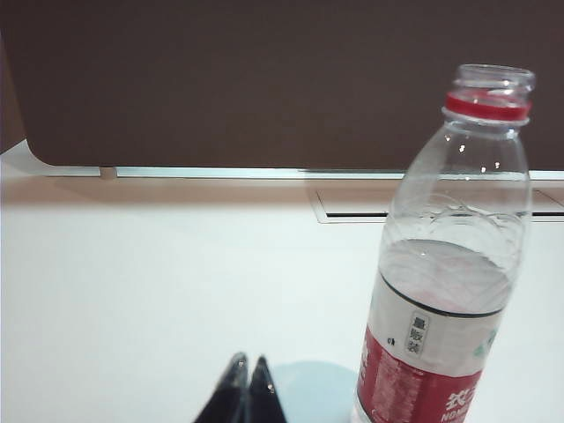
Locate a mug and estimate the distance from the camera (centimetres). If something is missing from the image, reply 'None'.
None
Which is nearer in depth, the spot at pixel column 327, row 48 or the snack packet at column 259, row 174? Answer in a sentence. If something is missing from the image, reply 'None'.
None
